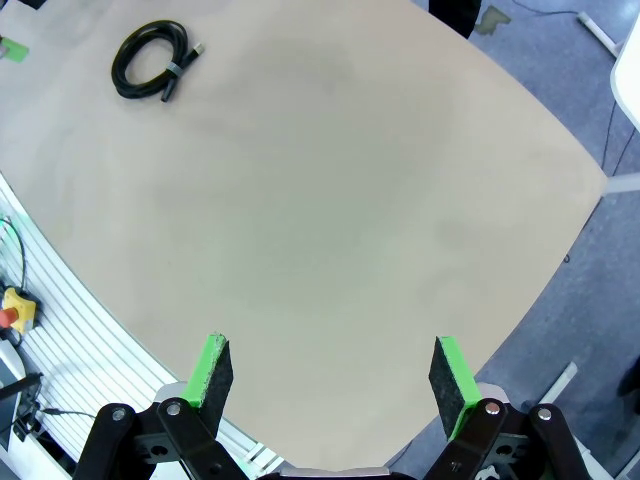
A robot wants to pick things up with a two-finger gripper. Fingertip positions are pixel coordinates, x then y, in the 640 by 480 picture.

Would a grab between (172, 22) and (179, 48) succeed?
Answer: No

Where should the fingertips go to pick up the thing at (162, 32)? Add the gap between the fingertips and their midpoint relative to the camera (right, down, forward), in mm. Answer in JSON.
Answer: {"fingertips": [[163, 49], [188, 22]], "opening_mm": 53, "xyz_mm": [-208, -303, 424]}

